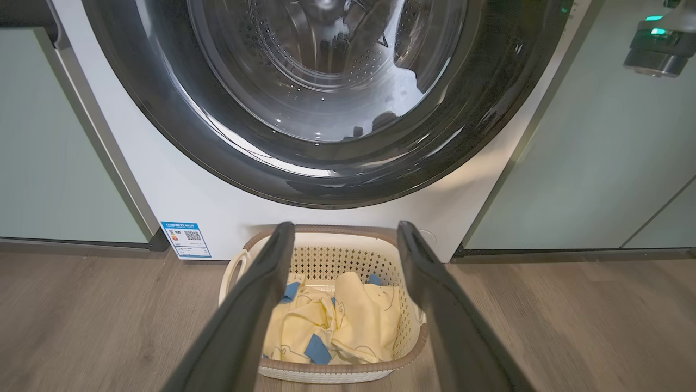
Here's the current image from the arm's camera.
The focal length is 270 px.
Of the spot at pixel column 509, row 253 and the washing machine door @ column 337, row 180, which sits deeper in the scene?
The spot at pixel column 509, row 253 is more distant.
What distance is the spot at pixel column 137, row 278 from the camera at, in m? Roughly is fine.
Somewhere near 0.56 m.
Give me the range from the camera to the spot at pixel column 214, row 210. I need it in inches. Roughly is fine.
It's 18 in away.
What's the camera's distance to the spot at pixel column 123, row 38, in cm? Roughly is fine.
The depth is 25 cm.
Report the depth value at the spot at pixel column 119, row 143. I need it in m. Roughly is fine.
0.37 m.
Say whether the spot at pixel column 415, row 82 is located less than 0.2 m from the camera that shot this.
No
